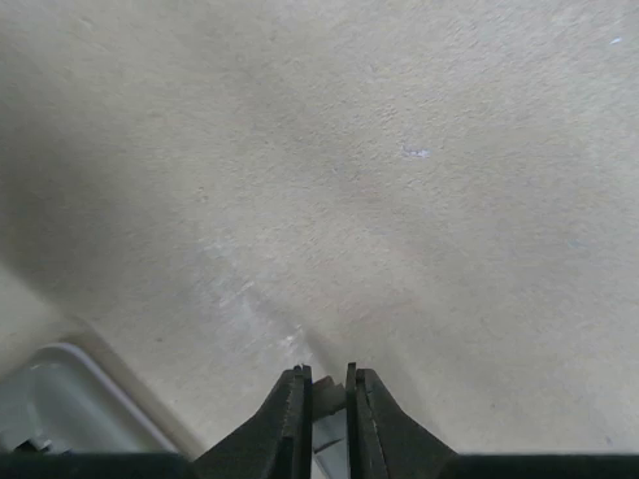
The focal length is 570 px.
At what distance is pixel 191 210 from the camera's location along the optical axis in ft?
0.539

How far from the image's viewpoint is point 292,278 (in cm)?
16.9

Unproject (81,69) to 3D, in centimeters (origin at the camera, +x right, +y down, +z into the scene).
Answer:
(-6.3, -4.5, 15.4)

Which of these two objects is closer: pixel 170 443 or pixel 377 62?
pixel 377 62

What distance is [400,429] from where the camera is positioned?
0.307 feet

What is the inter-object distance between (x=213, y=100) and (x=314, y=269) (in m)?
0.055

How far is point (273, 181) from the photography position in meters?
0.161

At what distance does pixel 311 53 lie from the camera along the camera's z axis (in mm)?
151

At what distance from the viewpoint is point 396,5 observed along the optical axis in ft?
0.483

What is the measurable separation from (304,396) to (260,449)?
0.098ft

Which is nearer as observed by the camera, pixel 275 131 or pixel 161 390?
pixel 275 131

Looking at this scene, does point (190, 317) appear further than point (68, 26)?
Yes

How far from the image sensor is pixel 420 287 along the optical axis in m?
0.168

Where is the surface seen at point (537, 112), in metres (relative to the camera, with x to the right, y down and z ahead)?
(0.059, -0.035, 0.153)

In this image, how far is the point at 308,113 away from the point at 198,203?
40 mm

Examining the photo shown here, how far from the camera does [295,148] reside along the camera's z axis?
158 mm

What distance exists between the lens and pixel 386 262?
0.546 ft

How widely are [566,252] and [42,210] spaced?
0.154 m

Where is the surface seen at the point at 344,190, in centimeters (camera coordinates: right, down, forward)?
(0.7, -1.4, 16.1)

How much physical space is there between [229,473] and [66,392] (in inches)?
4.30

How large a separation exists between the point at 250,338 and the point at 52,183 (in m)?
0.072
